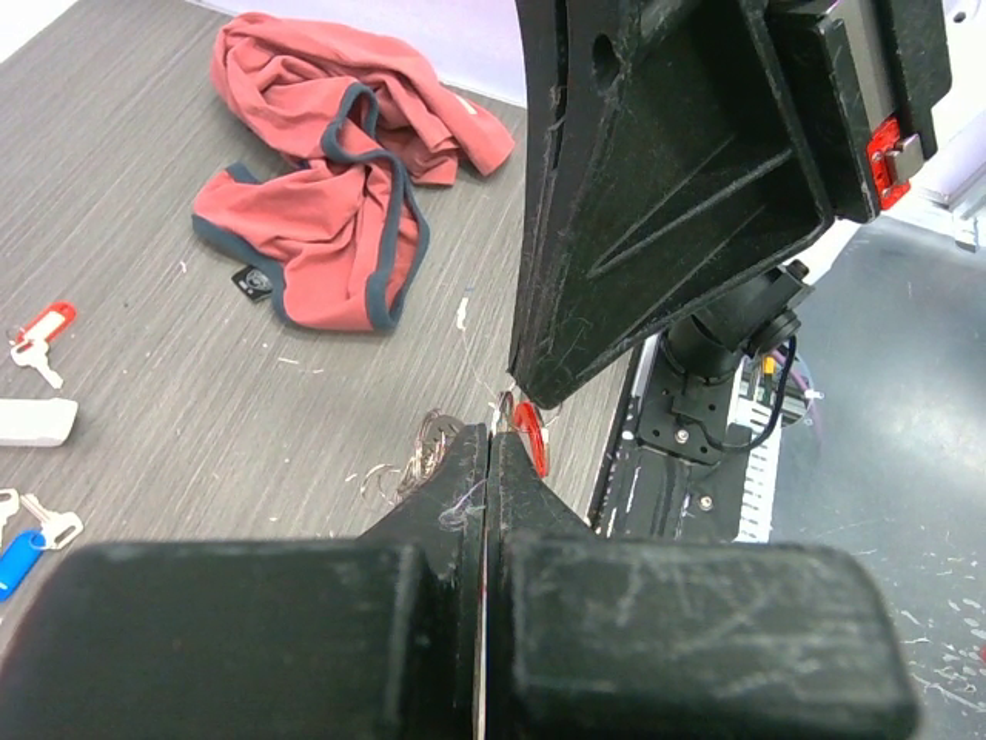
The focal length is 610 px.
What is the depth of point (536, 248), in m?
0.140
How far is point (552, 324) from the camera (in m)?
0.138
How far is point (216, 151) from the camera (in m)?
0.587
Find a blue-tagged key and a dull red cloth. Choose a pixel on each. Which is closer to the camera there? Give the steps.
Blue-tagged key: pixel (25, 554), depth ≈ 40.0 cm
Dull red cloth: pixel (355, 107), depth ≈ 54.1 cm
Compare the depths: 40.0 < 54.1
Closer to the camera: blue-tagged key
